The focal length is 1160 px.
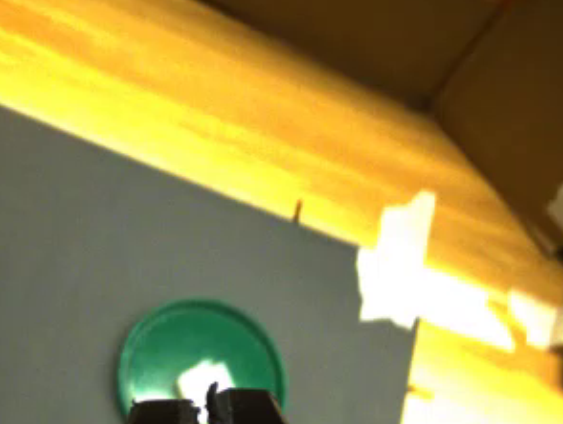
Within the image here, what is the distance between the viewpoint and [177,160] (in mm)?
510

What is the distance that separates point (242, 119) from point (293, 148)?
0.027 meters

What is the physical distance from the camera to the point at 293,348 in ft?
1.584

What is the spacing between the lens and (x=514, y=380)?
0.513 m

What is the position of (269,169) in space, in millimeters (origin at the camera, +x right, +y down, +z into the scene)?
(-6, -19, 525)

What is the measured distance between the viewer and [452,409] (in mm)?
497

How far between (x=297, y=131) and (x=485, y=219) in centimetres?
9.7

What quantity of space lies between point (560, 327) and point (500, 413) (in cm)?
5.3

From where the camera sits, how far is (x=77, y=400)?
437 millimetres

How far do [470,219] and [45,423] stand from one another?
0.227 meters

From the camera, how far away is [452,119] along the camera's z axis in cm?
56.3

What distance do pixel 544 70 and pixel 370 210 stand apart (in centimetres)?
9.4

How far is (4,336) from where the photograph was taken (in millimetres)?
439

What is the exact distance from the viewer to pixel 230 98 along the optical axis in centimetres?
53.8

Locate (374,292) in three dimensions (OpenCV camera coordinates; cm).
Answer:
(4.0, 3.5, 50.9)

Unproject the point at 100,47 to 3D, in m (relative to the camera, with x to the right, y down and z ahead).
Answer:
(-0.082, -0.074, 0.528)

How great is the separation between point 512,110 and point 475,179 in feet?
0.141

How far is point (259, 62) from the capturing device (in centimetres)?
55.0
